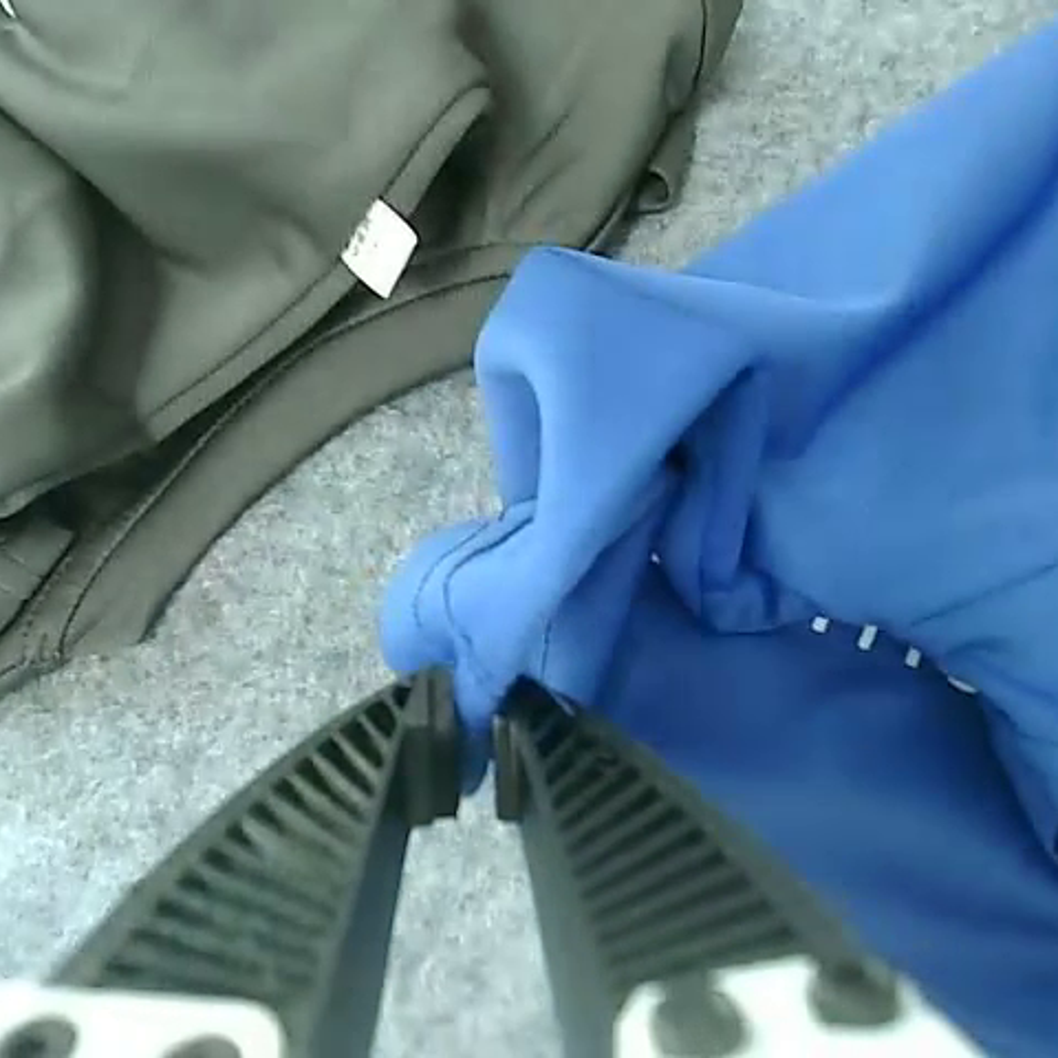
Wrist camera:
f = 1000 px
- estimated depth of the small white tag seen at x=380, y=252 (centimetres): 18.1
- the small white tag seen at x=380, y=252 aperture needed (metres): 0.011
